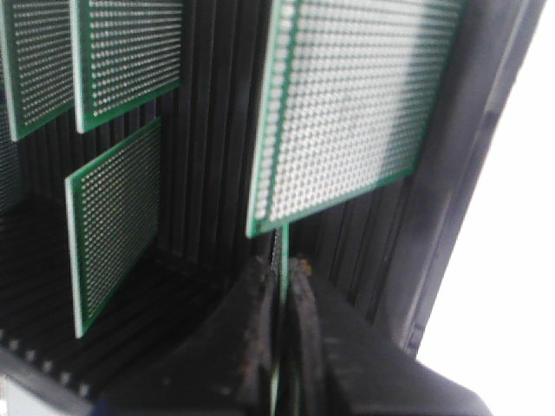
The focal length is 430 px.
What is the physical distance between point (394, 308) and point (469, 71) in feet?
0.299

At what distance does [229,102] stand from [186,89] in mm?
21

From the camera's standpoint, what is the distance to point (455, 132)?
0.140m

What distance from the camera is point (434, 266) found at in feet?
0.532

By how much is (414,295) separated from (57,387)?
0.440 feet

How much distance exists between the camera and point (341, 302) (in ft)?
0.288

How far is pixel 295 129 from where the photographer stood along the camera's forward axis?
95 mm

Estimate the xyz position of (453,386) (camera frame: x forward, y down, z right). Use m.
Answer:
(0.056, 0.026, 0.023)

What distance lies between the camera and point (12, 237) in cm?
21.8

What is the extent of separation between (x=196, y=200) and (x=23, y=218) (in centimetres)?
10.7

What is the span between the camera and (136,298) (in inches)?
7.60

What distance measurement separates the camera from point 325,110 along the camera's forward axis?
101mm

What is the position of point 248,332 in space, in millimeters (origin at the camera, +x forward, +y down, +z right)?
(76, 25, -5)

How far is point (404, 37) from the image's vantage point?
11.3cm

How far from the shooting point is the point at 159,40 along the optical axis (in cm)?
15.1

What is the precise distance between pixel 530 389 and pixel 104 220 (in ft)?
0.598

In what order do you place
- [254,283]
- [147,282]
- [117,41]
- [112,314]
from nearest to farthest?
1. [254,283]
2. [117,41]
3. [112,314]
4. [147,282]

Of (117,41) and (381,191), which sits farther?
(381,191)

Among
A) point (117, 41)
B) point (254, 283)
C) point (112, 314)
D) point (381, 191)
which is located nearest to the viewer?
point (254, 283)

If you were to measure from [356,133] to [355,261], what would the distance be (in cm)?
7.1

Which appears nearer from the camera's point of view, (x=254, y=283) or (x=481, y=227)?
(x=254, y=283)

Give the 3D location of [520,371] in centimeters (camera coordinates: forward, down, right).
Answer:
(17.9, 7.5, 10.1)
